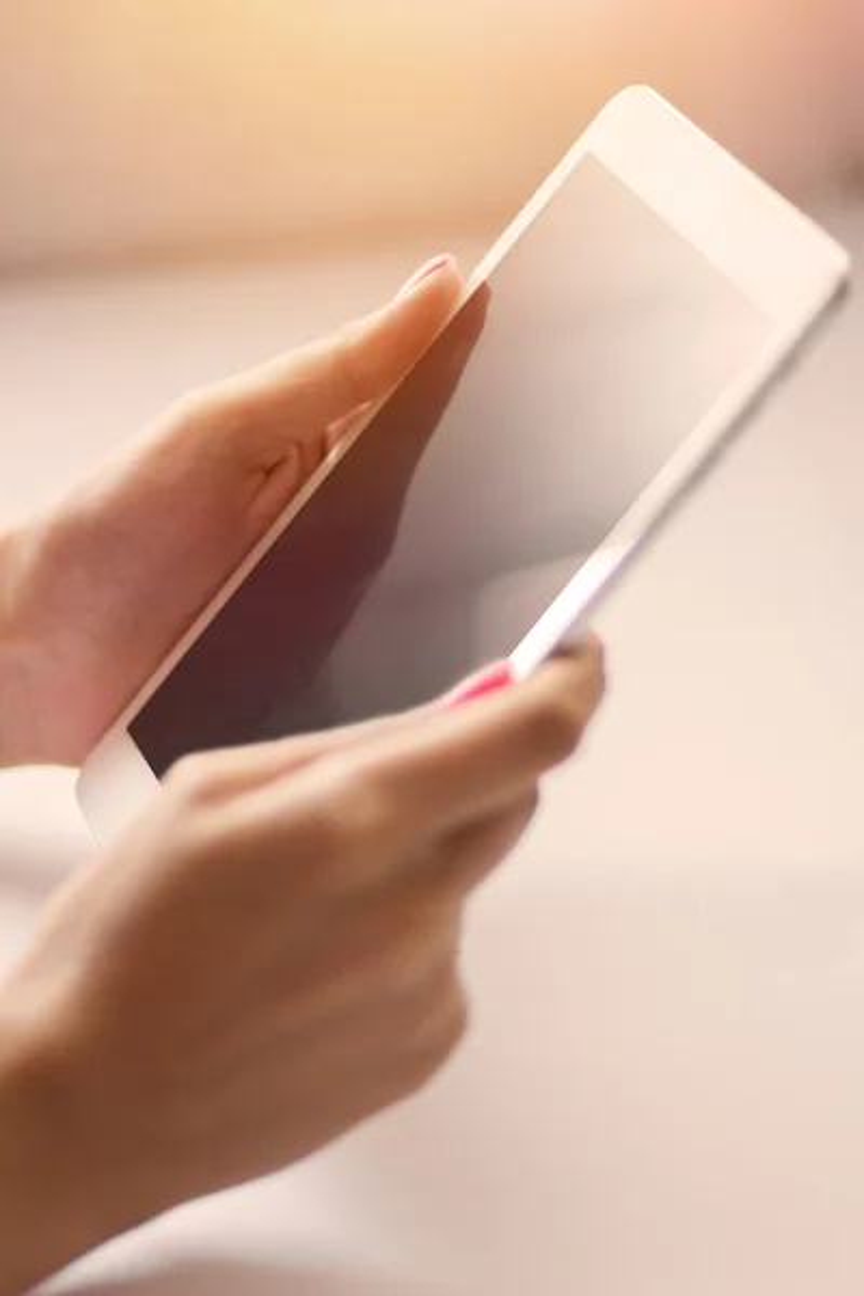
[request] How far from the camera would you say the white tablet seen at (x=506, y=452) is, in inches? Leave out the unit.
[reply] 18.2
